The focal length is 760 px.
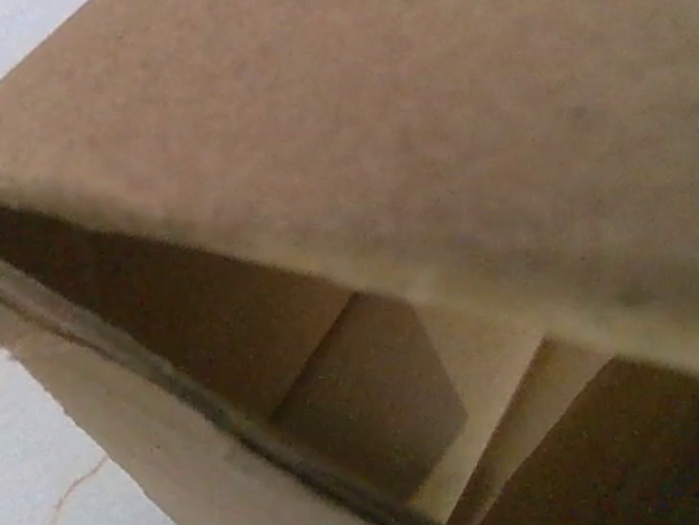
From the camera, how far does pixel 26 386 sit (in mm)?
217

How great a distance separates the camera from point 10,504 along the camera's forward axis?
0.20 m

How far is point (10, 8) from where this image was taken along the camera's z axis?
0.30 meters

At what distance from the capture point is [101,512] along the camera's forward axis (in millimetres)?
200

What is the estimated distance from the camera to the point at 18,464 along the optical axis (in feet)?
0.68

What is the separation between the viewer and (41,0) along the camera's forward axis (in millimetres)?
298

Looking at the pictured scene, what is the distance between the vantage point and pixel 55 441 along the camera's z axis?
0.21 meters
